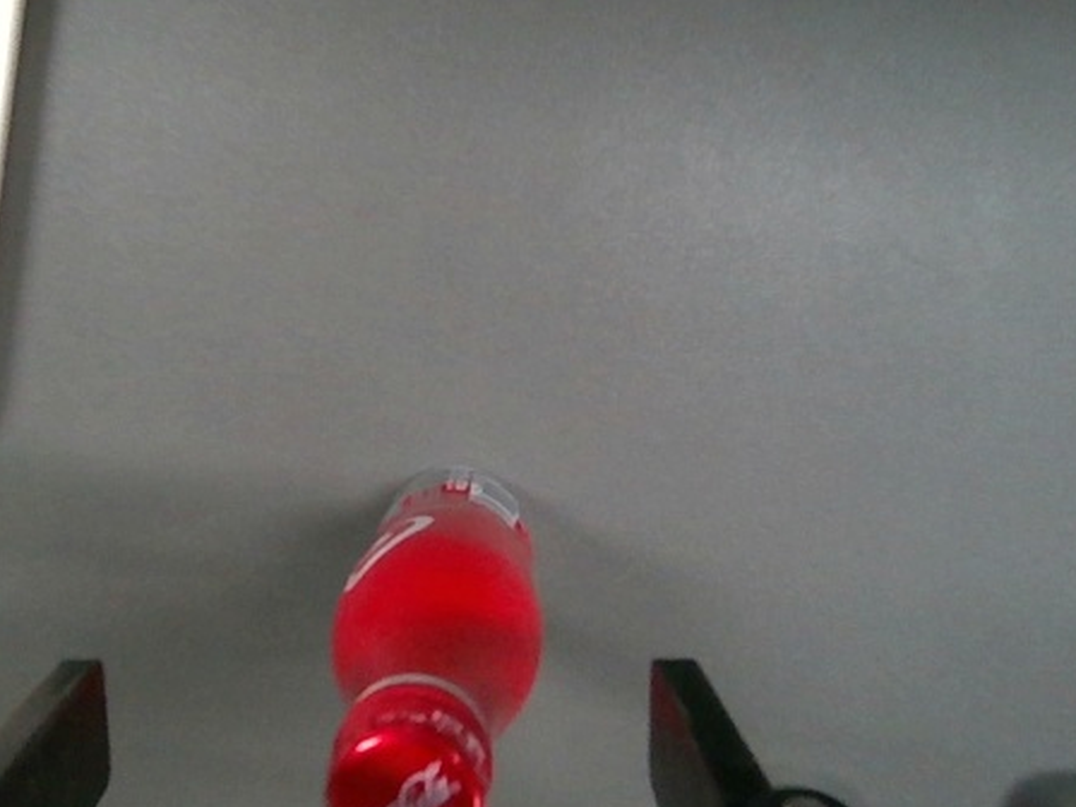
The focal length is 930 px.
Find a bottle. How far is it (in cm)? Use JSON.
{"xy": [440, 623], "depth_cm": 19.6}
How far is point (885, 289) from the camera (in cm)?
31.7
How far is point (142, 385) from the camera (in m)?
0.330
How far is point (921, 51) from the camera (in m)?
0.314
